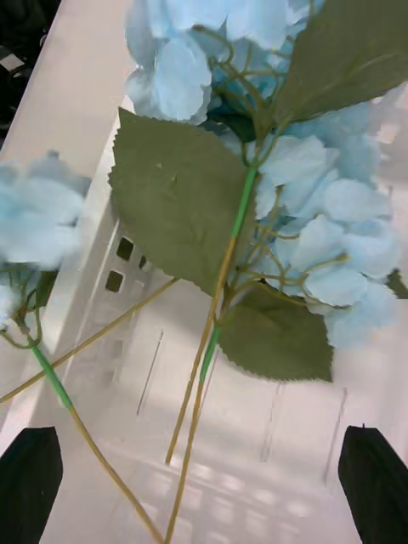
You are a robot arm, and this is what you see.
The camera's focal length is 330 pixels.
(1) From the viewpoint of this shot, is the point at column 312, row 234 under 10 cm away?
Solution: no
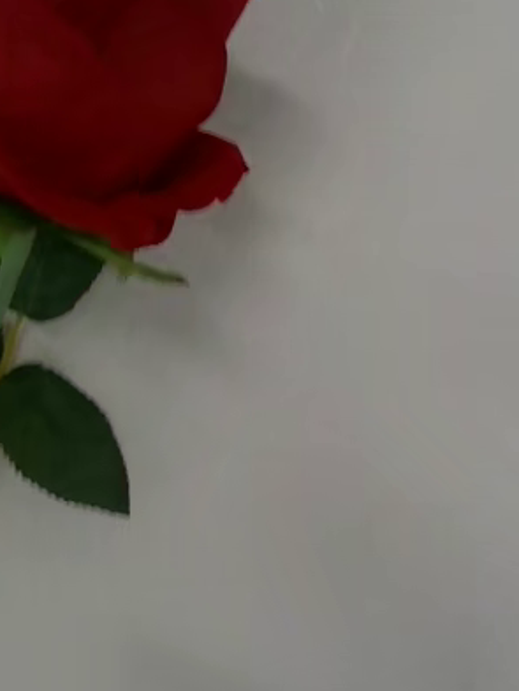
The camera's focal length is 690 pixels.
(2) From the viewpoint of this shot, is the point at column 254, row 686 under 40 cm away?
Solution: yes
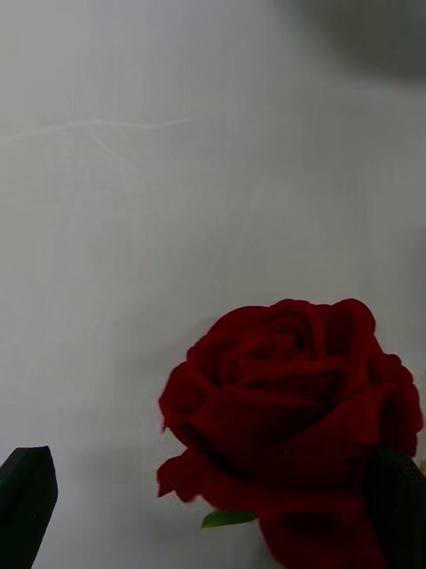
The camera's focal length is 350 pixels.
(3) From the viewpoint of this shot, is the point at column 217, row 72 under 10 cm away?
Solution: no
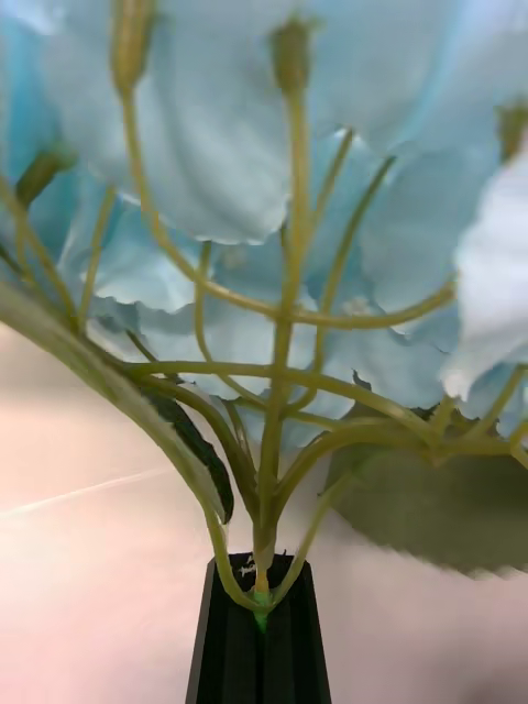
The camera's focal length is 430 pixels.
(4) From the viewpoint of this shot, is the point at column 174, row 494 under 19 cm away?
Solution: yes
